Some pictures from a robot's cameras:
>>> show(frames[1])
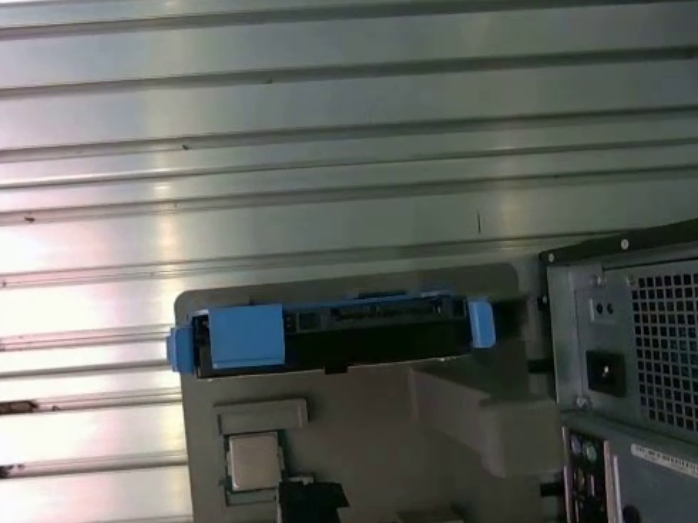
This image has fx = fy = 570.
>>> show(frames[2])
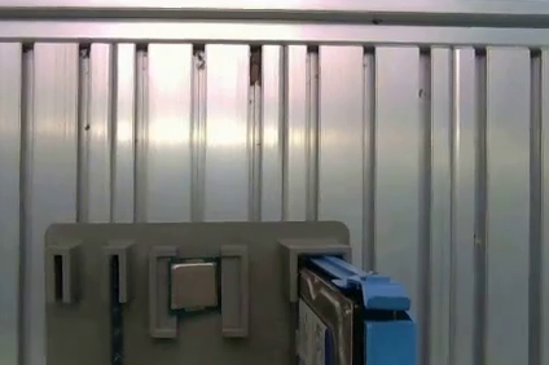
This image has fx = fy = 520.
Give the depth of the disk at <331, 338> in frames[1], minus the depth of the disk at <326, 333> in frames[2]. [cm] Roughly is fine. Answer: -4 cm.
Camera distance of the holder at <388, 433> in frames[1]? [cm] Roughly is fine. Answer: 35 cm.
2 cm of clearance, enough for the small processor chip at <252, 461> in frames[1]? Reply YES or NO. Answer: NO.
